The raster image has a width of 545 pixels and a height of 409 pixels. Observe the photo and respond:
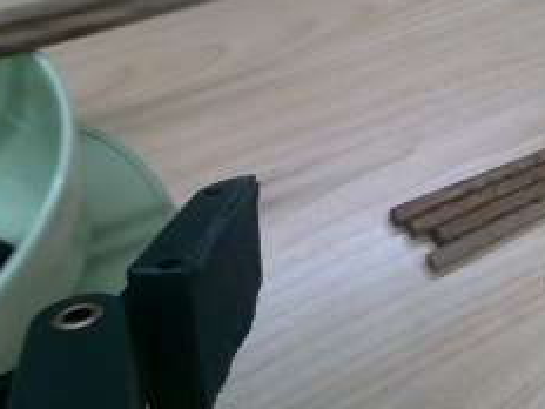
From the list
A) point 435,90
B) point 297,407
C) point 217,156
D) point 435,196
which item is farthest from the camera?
point 435,90

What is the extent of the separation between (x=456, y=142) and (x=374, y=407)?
11.8 cm

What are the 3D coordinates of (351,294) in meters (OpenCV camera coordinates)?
(0.028, 0.032, 0.178)

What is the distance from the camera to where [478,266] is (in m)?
0.18

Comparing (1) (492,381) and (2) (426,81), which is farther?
(2) (426,81)

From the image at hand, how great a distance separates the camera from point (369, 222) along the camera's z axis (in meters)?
0.19

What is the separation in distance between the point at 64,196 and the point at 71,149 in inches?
0.46

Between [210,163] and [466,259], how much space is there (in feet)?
0.35

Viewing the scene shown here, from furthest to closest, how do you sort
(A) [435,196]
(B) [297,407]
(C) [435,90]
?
(C) [435,90] → (A) [435,196] → (B) [297,407]

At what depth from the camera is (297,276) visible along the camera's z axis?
0.18m

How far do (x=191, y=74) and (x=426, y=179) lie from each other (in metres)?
0.12

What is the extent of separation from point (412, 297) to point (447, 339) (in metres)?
0.02

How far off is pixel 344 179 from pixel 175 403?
141 millimetres

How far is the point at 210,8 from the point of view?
0.27 m

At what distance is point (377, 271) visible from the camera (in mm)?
182

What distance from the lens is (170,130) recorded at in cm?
22.1

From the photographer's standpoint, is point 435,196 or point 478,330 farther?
point 435,196

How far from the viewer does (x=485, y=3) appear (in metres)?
0.27

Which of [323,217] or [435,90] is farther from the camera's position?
[435,90]

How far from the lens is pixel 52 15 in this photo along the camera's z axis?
5.62 inches

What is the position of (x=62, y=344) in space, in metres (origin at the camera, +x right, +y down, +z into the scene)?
(-0.025, 0.017, 0.067)

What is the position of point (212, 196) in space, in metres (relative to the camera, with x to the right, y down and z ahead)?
(-0.010, -0.002, 0.093)

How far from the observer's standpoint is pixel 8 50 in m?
0.14
